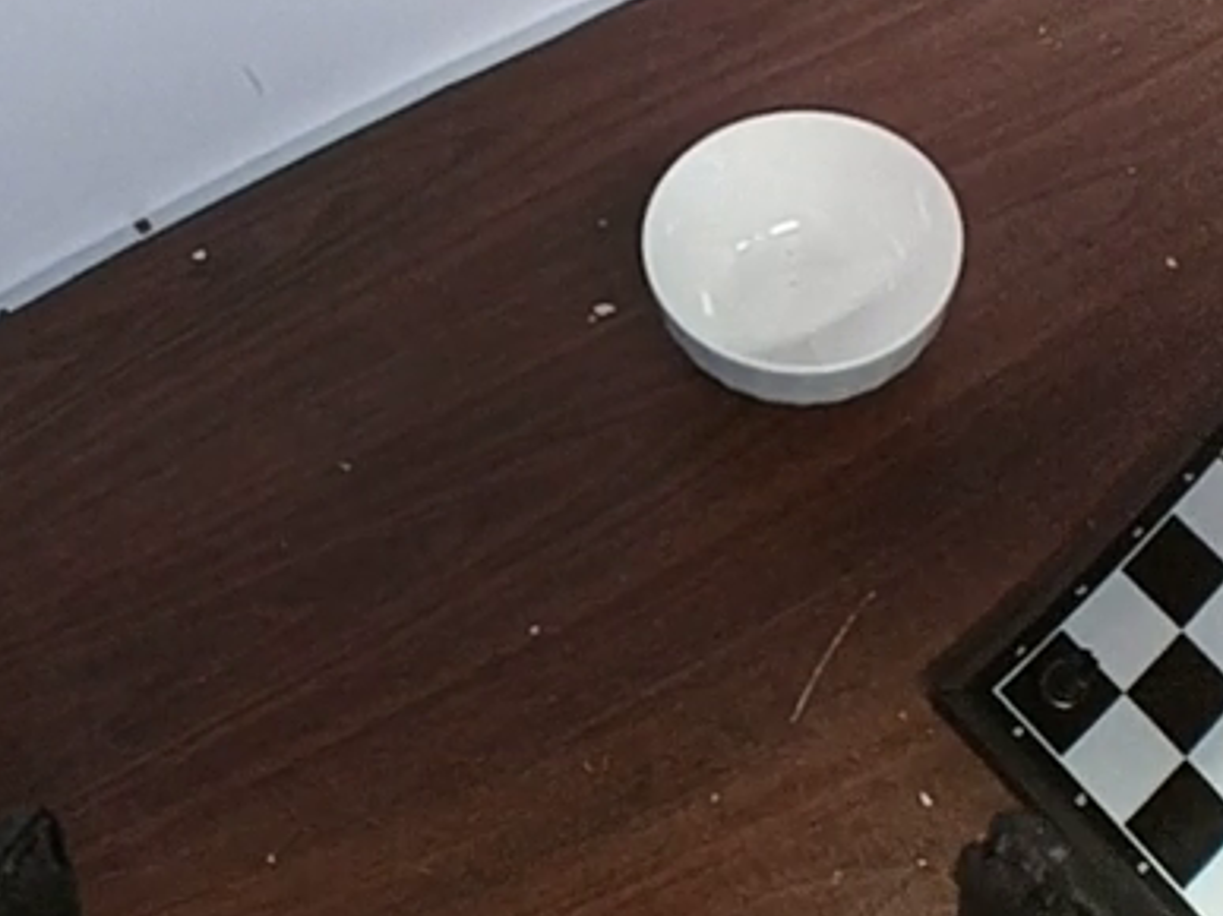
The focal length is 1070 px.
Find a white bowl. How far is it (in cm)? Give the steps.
Location: (801, 238)
Endpoints: (646, 257), (959, 257)
Span in the image = 959 - 646 = 313 px
Actual span: about 11.5 cm
Depth = focal length * actual span / span in the image = 1070 * 11.5 / 313 = 39.3 cm
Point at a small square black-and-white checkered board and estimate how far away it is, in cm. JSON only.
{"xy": [1192, 617], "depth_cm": 30.5}
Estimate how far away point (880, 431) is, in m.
0.392
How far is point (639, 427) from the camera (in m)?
0.418
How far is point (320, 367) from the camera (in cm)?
47.1
